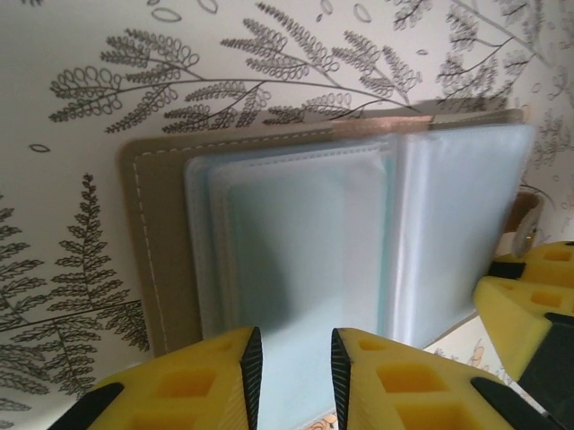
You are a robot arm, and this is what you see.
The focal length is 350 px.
From this vantage point, how far off is the grey-brown cover at (161, 242)?
A. 139 mm B. 89 mm
B
From this vantage point, how far off is point (120, 216)?
A. 214 mm B. 52 mm C. 133 mm D. 83 mm
D
From this vantage point, how far off is point (30, 151)?
A. 112 mm B. 71 mm
B
